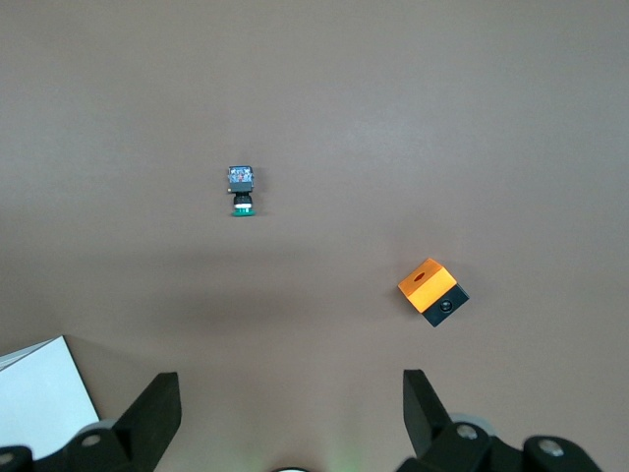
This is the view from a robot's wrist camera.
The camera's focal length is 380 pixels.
Tell me how far into the scene pixel (149, 154) sits, measured from the camera. (in centimeters)
Answer: about 61.8cm
Is pixel (154, 63) nearer than 40cm to the camera or not? Reply YES or NO.
Answer: NO
Can you tell how far pixel (479, 96) is from the camera? (in centimeters)
Answer: about 59.7cm
What distance is pixel (219, 50) from the camera at? (in centimeters)
Answer: about 59.3cm
Need depth of pixel (411, 135) from the camera. (in centimeters)
Answer: about 60.7cm
Tell me the distance from the viewpoint to pixel (450, 219). (in centimeters)
Answer: about 62.6cm
I'd like the distance from the camera to pixel (48, 296). (in centimeters)
Answer: about 65.5cm
